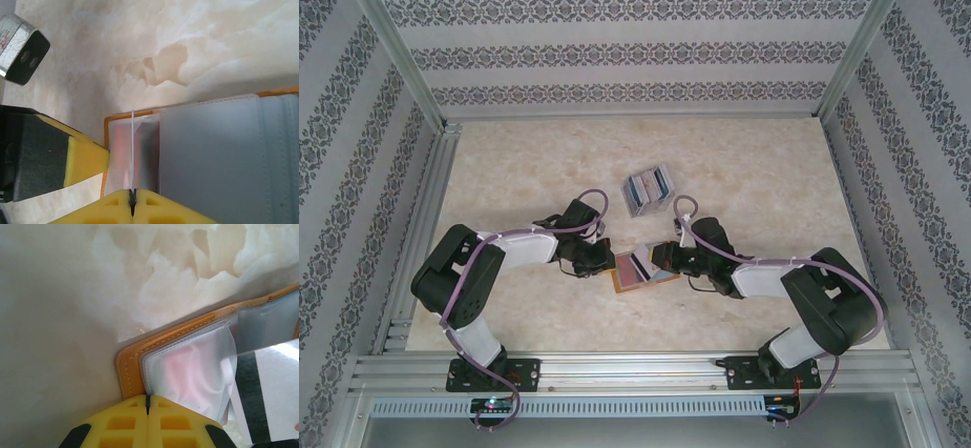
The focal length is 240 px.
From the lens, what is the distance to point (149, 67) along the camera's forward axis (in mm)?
168

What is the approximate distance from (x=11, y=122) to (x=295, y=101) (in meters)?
0.160

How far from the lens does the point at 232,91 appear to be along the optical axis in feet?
0.398

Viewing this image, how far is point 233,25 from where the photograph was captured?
124mm

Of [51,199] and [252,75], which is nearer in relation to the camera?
[252,75]

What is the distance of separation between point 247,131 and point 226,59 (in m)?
0.042

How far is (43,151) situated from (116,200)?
94 mm

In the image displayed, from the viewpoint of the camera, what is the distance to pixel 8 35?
0.491 feet

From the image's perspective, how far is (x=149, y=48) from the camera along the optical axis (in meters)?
0.169

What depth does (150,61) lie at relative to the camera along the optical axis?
0.167 meters

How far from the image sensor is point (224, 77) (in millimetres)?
125

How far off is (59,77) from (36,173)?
0.164 metres

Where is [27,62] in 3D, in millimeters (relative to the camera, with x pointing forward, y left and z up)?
(166, 88, 36)

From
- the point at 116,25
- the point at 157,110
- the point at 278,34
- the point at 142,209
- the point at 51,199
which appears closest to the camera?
the point at 142,209

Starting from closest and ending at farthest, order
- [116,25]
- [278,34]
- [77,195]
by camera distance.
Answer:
[278,34] → [116,25] → [77,195]

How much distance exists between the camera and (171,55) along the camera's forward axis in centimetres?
15.4

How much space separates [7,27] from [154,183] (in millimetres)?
139

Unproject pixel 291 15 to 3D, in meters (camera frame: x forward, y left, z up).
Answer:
(0.105, -0.060, 0.041)

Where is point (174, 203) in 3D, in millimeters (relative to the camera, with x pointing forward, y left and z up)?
(78, -8, -30)

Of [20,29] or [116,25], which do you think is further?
[116,25]

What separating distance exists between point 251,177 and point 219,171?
0.014 meters

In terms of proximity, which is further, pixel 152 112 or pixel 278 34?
pixel 152 112

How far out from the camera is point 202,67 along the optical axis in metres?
0.136
